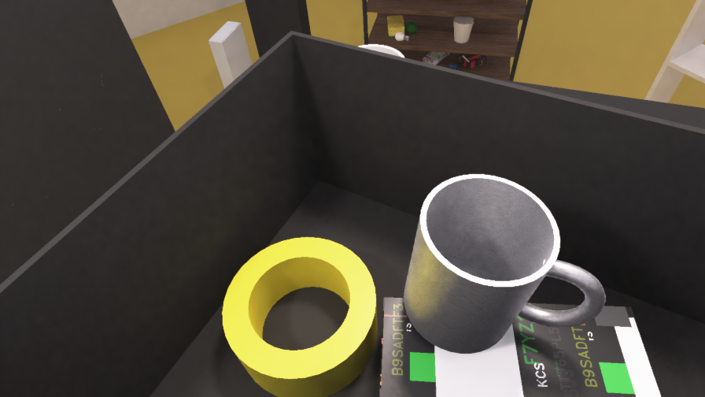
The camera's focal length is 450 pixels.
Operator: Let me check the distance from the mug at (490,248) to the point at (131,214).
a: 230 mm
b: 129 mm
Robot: a
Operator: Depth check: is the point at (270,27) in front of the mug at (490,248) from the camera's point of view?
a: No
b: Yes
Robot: a
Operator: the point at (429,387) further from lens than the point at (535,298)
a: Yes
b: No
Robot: b
